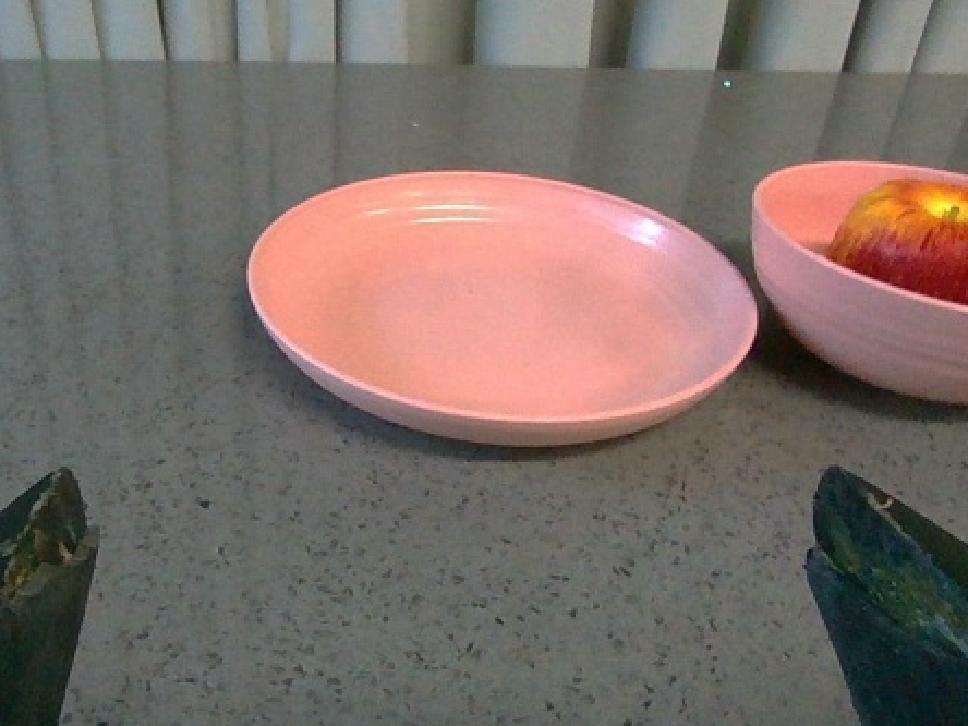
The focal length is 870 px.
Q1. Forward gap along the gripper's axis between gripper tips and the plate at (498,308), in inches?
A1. About 9.3in

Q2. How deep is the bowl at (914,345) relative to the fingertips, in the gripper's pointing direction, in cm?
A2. About 16.0cm

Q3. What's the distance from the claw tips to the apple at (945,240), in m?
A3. About 0.285m

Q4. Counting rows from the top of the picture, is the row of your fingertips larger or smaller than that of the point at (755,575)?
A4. Smaller

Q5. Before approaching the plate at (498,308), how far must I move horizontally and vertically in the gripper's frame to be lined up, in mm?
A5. 51mm right / 117mm down

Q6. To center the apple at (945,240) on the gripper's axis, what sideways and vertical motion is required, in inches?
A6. 7.8in right / 2.5in down

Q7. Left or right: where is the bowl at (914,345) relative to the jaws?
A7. Right

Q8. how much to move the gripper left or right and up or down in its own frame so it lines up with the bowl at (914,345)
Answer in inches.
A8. 6.9in right / 3.4in down

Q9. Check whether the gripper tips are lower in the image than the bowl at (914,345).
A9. Yes

